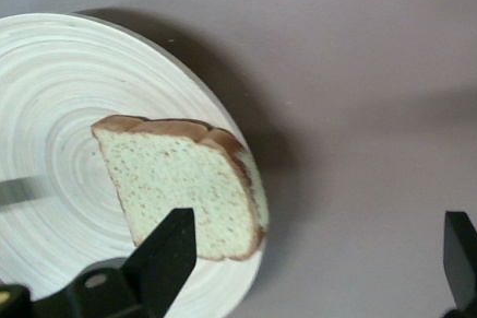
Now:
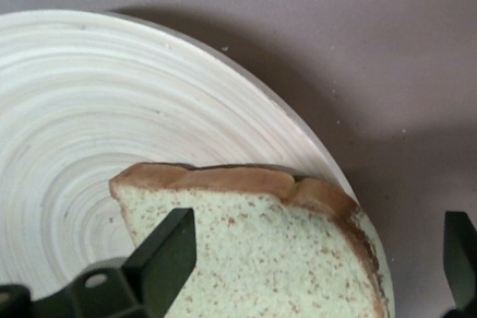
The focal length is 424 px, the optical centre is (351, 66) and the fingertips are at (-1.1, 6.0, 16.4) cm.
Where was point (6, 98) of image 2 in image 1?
[22, 66]
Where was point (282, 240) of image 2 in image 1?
[195, 166]
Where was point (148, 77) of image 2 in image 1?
[116, 59]
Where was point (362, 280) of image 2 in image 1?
[240, 191]
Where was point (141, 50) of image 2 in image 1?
[111, 42]
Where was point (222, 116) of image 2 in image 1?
[164, 87]
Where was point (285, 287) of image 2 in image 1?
[198, 197]
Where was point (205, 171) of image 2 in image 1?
[154, 122]
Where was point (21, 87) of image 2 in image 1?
[32, 60]
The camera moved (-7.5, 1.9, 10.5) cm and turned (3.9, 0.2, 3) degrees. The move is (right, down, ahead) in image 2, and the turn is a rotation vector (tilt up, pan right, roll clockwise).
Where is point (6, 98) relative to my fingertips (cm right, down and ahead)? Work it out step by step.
In image 1: (22, 66)
Lens distortion: small
Without the rotation = (22, 66) rotated by (-3.9, -0.2, -3) degrees = (20, 112)
Parallax in x = 20 - 6 = 14 px
Pixels from centre = 20 - 351 = -331 px
Depth = (focal length * move right - pixels from centre * move ahead) / parallax = (424 * (-7.5) - (-331) * 10.5) / 14 = (-3180 - (-3475.5)) / 14 = 295.5 / 14 = 21.1 cm
Right of the camera ~ -17.5 cm
Down from the camera ~ 1.7 cm
From the fingertips = (right, down, depth) - fingertips = (-17.5, 1.7, 21.1) - (-1.1, 6.0, 16.4) = (-16.4, -4.3, 4.7) cm
Between the fingers? no
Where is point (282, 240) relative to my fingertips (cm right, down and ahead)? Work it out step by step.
In image 1: (195, 166)
Lens distortion: small
Without the rotation = (195, 166) rotated by (-3.9, -0.2, -3) degrees = (197, 205)
Parallax in x = 197 - 282 = -85 px
Pixels from centre = 197 - 351 = -154 px
Depth = (focal length * move right - pixels from centre * move ahead) / parallax = (424 * (-7.5) - (-154) * 10.5) / (-85) = (-3180 - (-1617)) / (-85) = -1563 / (-85) = 18.4 cm
Right of the camera = (x - centre x) * depth / focal length = (282 - 351) * 18.4 / 424 = -3.0 cm
Down from the camera = (y - centre y) * depth / focal length = (240 - 66) * 18.4 / 424 = 7.6 cm
From the fingertips = (right, down, depth) - fingertips = (-3.0, 7.6, 18.4) - (-1.1, 6.0, 16.4) = (-1.9, 1.6, 2.0) cm
Between the fingers? no
